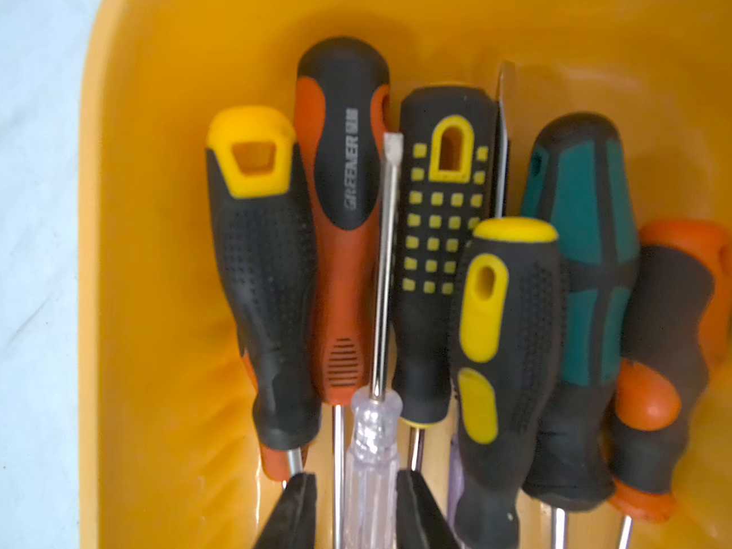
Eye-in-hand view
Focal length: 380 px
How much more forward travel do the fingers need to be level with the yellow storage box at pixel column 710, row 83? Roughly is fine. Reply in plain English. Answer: Only counting the approach direction, the yellow storage box at pixel column 710, row 83 is forward of the fingertip plane by 5cm.
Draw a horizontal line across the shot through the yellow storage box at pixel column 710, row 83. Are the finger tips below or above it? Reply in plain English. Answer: In the shot, the finger tips are below the yellow storage box at pixel column 710, row 83.
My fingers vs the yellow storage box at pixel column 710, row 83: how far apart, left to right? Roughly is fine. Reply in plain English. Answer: The left-right offset of the yellow storage box at pixel column 710, row 83 with respect to the end effector is 9cm to the right.
